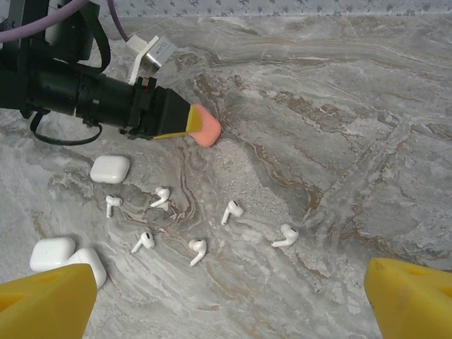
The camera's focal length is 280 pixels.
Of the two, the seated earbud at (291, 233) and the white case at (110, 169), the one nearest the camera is the seated earbud.
